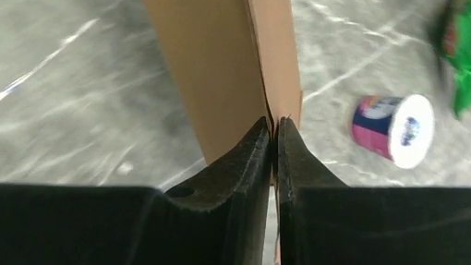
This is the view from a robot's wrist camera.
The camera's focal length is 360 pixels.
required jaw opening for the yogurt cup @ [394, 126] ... 3.3in
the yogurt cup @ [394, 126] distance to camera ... 13.1in
